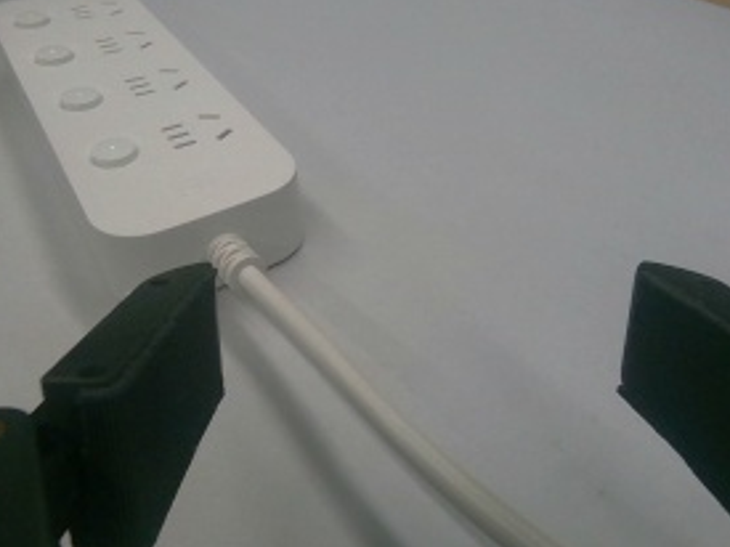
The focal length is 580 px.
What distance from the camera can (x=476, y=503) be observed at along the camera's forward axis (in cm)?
12.9

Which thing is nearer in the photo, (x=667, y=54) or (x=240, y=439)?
(x=240, y=439)

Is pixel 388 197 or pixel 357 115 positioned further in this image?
pixel 357 115

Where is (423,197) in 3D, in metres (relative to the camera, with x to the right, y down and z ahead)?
(0.023, -0.030, 0.232)

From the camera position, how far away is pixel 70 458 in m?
0.065

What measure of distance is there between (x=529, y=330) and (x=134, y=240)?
0.124 meters

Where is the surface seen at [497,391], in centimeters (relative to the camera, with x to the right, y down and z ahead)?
(3.9, 3.4, 17.0)

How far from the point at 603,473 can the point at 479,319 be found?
58 millimetres

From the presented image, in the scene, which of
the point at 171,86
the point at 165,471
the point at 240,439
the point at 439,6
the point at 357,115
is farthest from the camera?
the point at 439,6

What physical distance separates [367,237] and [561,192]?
8.7 cm

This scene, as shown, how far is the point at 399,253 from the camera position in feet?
0.682

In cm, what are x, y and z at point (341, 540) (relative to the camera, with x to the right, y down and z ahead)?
(-0.6, 6.3, 13.8)

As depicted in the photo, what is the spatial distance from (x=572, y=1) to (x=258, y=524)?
0.396 m

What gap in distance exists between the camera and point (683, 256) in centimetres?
21.5

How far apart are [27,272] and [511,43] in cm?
28.5

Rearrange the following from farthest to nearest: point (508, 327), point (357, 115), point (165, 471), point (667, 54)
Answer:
point (667, 54)
point (357, 115)
point (508, 327)
point (165, 471)

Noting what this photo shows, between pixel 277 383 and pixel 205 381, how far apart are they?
79 mm

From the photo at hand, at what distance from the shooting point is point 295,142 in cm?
25.6

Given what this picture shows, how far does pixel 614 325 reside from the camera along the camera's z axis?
190 mm

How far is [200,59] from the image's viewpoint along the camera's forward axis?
30.6cm

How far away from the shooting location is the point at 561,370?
0.176 metres

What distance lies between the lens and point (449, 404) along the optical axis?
6.53 inches

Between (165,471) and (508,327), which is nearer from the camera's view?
(165,471)
